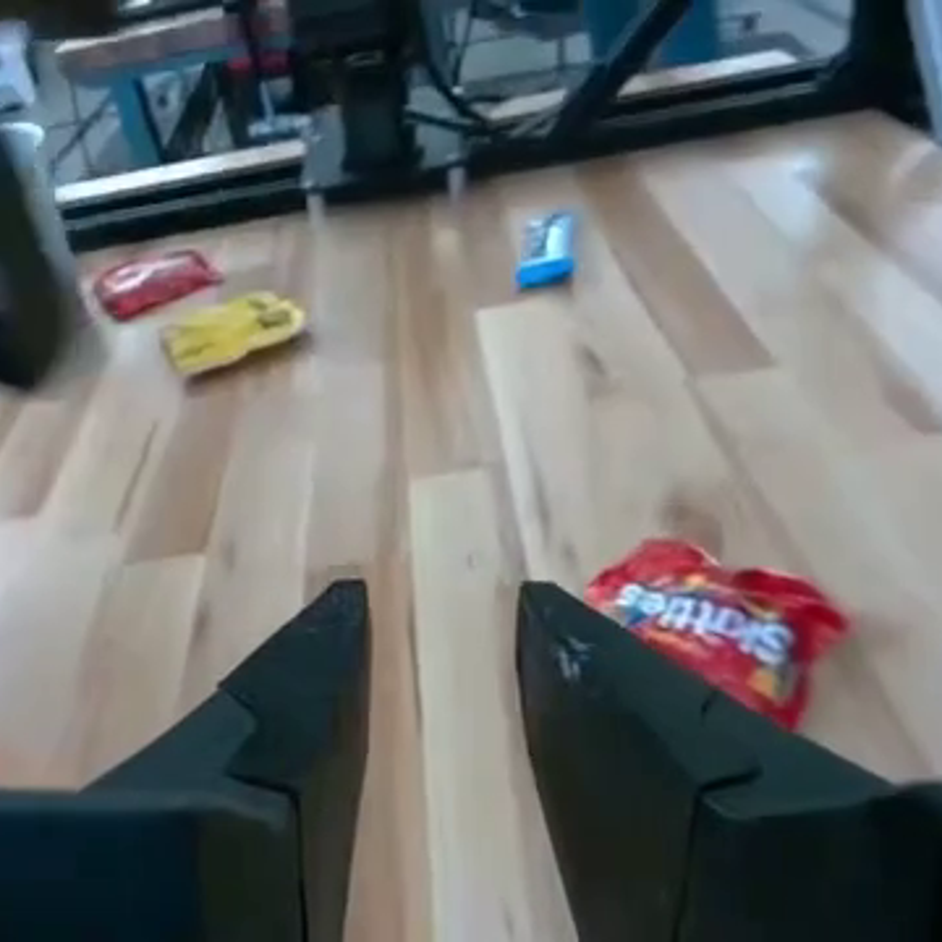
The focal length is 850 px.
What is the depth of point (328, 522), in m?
0.36
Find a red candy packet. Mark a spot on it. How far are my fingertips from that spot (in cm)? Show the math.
Where the fingertips would meet: at (453, 626), depth ≈ 11.0 cm
Red candy packet: at (744, 624), depth ≈ 26.7 cm
Ahead = object depth - fingertip depth = 26.7 - 11.0 = 15.7 cm
Right of the fingertips ≈ 10.7 cm
Down from the fingertips ≈ 2.7 cm
Straight-line distance = √(ahead² + right² + down²) = √(15.7² + 10.7² + 2.7²) = 19.2 cm
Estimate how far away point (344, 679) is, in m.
0.08
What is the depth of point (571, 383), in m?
0.41
